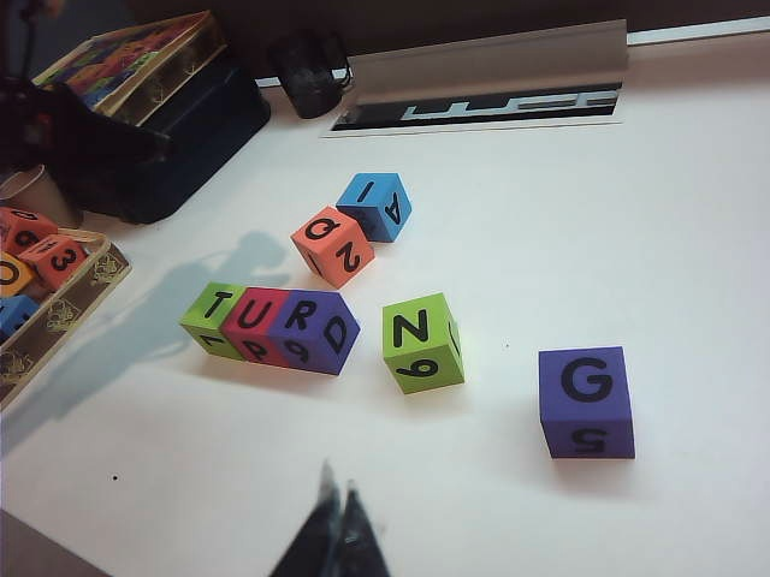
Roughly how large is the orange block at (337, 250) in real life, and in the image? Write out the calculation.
Actual size ≈ 6.9 cm
Endpoints: (312, 219), (356, 273)
Size in pixels = √((356 - 312)² + (273 - 219)²) = 70 px
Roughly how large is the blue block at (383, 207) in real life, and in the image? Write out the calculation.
Actual size ≈ 7.1 cm
Endpoints: (353, 177), (402, 226)
Size in pixels = √((402 - 353)² + (226 - 177)²) = 69 px
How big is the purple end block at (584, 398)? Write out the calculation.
Actual size ≈ 6.7 cm
Endpoints: (582, 350), (588, 457)
Size in pixels = √((588 - 582)² + (457 - 350)²) = 107 px
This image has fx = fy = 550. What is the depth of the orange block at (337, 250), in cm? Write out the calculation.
Depth = focal length × actual size / size in pixels = 550 × 6.9 / 70 = 54.2 cm
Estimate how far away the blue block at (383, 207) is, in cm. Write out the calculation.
Depth = focal length × actual size / size in pixels = 550 × 7.1 / 69 = 56.6 cm
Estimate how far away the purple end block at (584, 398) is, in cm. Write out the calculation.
Depth = focal length × actual size / size in pixels = 550 × 6.7 / 107 = 34.4 cm
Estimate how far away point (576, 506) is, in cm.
33.3
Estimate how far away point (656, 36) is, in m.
0.649
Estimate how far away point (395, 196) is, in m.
0.551
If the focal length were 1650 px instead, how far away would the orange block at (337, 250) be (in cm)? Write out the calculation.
Depth = focal length × actual size / size in pixels = 1650 × 6.9 / 70 = 162.6 cm
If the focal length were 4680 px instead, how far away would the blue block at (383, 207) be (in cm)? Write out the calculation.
Depth = focal length × actual size / size in pixels = 4680 × 7.1 / 69 = 481.6 cm
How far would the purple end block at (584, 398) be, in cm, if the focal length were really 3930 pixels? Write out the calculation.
Depth = focal length × actual size / size in pixels = 3930 × 6.7 / 107 = 246.1 cm
